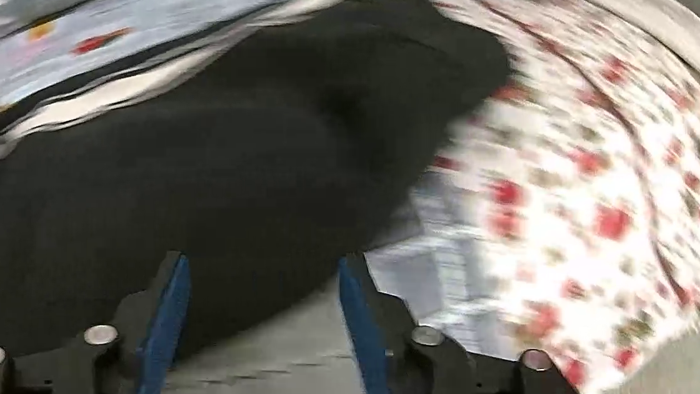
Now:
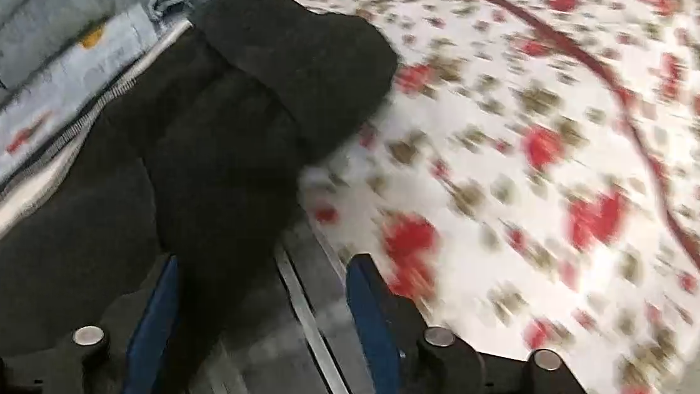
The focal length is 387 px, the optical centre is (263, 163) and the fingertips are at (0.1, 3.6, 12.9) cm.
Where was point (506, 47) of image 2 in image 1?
[569, 93]
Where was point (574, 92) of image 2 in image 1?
[611, 136]
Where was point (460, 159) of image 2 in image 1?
[538, 153]
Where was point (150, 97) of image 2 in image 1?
[308, 37]
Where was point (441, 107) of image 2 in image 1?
[526, 117]
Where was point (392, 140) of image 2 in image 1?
[492, 127]
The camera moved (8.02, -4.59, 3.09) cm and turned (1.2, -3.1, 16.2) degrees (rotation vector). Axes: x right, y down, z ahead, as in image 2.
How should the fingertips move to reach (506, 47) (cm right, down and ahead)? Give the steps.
Same point in image 1: (569, 93)
Lens distortion: too large to triangulate
Estimated depth ~ 16.8 cm
Right of the camera ~ 12.8 cm
Down from the camera ~ -6.1 cm
From the fingertips = (right, down, depth) - fingertips = (12.8, -6.1, 16.8) - (0.1, 3.6, 12.9) = (12.7, -9.7, 3.9) cm
Is that point where the fingertips would close? no
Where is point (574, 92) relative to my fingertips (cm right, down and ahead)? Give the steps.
Same point in image 1: (611, 136)
Lens distortion: too large to triangulate
Estimated depth ~ 13.6 cm
Right of the camera ~ 14.6 cm
Down from the camera ~ -3.4 cm
From the fingertips = (right, down, depth) - fingertips = (14.6, -3.4, 13.6) - (0.1, 3.6, 12.9) = (14.5, -7.0, 0.7) cm
Is that point where the fingertips would close? no
